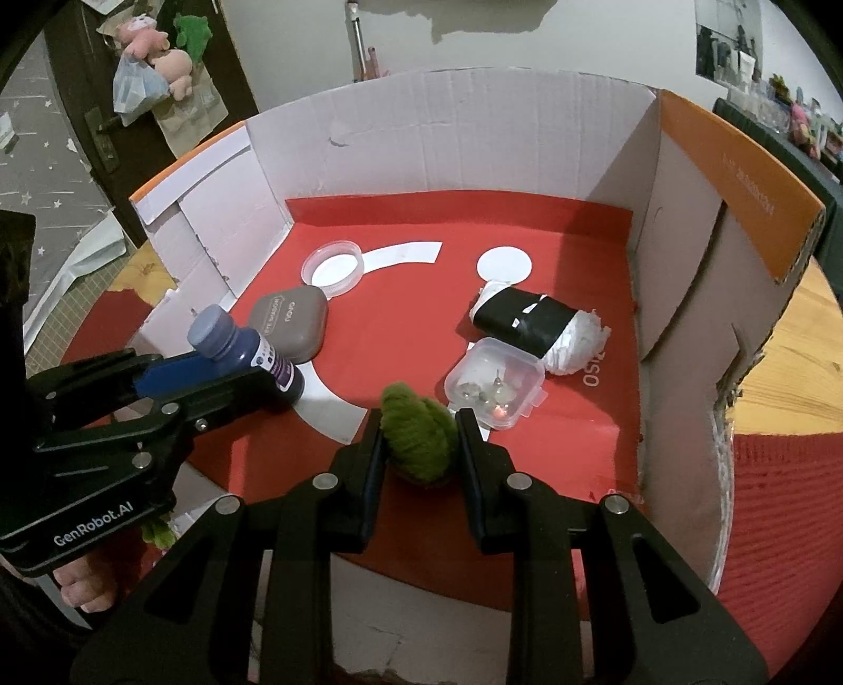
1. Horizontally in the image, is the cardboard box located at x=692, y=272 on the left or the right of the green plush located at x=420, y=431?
Right.
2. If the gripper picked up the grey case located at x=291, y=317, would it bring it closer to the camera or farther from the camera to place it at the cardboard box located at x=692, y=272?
Closer.
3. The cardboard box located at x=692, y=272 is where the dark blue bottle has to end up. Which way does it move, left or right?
Right.
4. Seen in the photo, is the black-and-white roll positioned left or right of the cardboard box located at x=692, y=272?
Left.
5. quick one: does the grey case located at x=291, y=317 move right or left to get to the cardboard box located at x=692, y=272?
Right.
